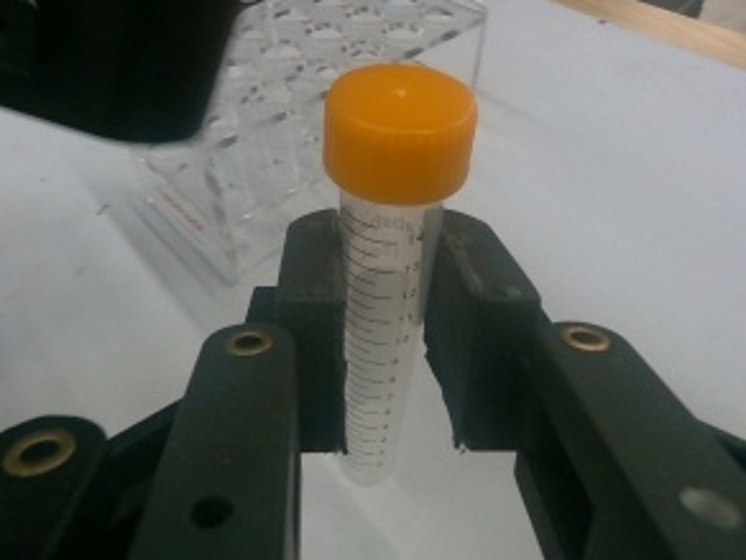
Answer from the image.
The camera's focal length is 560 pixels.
depth to the orange cap seen at (399, 106) - 6.7 cm
the orange cap seen at (399, 106) real width - 1.8 cm
